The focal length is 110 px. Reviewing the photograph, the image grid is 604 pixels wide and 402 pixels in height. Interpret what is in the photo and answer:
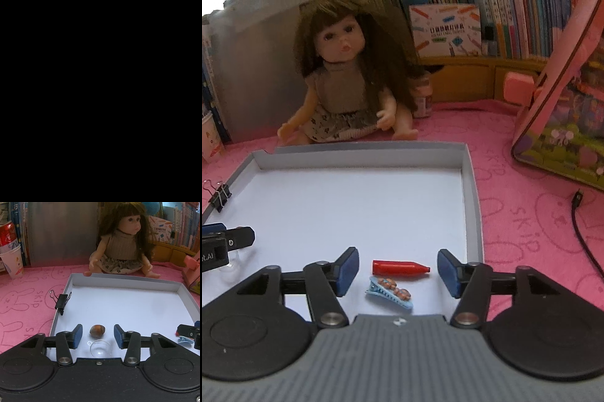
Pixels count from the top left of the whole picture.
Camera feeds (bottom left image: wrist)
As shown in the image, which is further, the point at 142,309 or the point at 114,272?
the point at 114,272

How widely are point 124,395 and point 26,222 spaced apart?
43.5cm

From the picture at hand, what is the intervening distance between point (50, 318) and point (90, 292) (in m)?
0.105

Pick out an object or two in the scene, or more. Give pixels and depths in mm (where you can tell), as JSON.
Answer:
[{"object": "red can", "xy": [6, 234]}, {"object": "black binder clip", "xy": [61, 301], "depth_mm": 186}, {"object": "doll", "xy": [122, 243], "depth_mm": 282}, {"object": "shallow white tray", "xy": [130, 282], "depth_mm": 264}, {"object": "clear plastic dome", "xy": [100, 347]}, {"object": "brown hazelnut", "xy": [97, 330], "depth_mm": 172}]

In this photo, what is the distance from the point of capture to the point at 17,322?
7.27 inches

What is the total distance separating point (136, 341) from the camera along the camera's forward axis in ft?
0.277

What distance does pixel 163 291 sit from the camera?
0.276 metres

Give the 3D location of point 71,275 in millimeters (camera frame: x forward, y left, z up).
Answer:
(248, 64, 59)

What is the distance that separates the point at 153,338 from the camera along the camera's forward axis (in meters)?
0.085

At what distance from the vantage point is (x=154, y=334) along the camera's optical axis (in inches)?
3.63

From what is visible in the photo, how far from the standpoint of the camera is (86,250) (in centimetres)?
34.9

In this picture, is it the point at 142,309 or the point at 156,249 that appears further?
the point at 156,249

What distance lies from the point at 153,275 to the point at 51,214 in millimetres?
368

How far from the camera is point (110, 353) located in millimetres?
162

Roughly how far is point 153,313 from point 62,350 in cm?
20.7

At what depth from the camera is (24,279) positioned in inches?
11.22

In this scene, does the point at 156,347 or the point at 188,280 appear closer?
the point at 156,347

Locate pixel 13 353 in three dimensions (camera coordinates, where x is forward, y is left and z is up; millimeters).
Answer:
(54, 57, -35)
